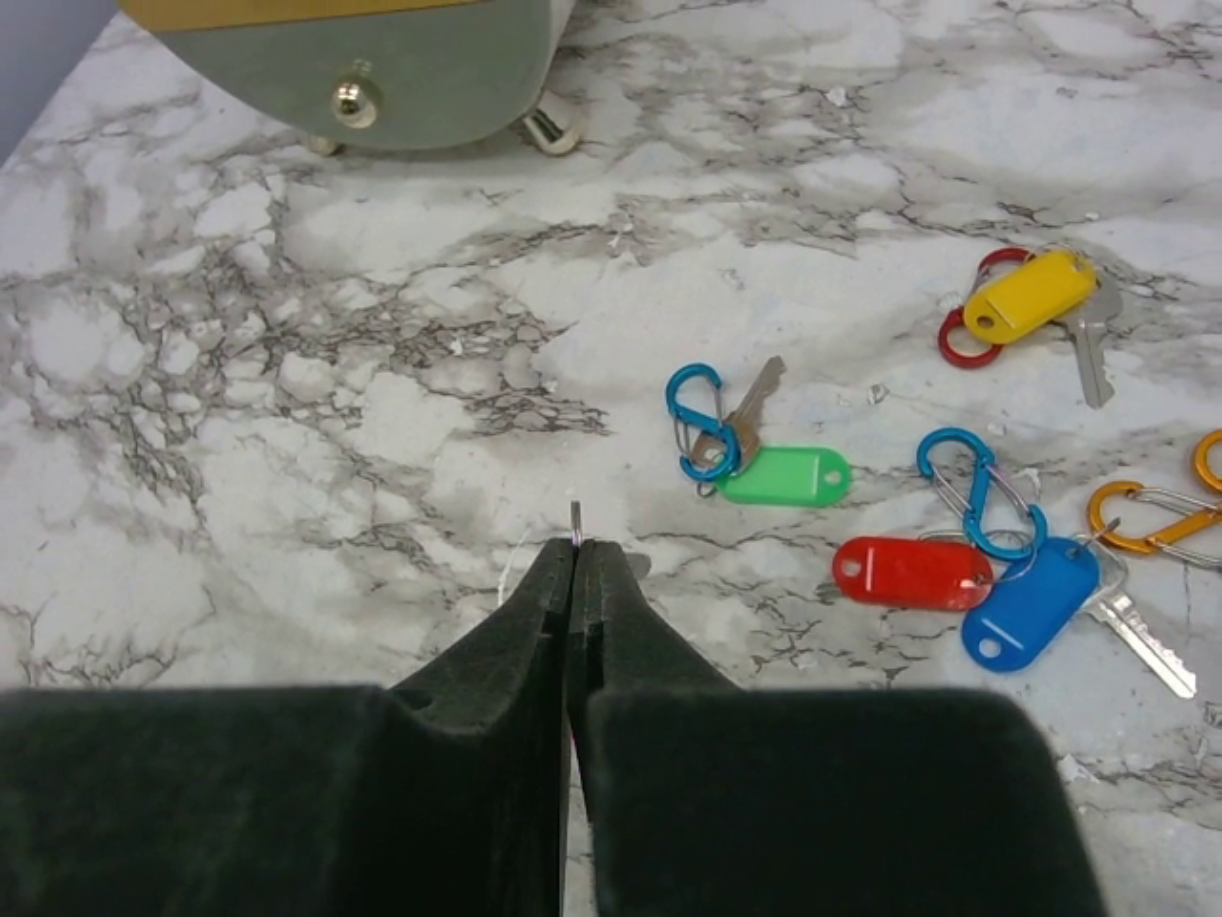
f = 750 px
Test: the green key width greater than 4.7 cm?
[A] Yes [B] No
B
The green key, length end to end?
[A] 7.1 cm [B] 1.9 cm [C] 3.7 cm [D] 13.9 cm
C
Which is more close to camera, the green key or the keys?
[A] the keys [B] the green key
A
